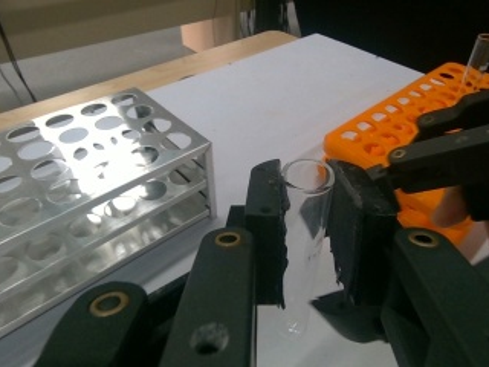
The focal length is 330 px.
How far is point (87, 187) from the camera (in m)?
0.18
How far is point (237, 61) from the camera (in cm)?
48.0
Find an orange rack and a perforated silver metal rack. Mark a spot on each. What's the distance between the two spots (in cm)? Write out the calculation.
Orange rack: at (359, 144), depth ≈ 26.4 cm
Perforated silver metal rack: at (78, 187), depth ≈ 18.3 cm
Offset across the image ≈ 18.0 cm
Depth offset = 26.4 - 18.3 = 8.1 cm
Total distance = √(offset across the image² + depth offset²) = √(18.0² + 8.1²) = 19.7 cm
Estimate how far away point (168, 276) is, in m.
0.23
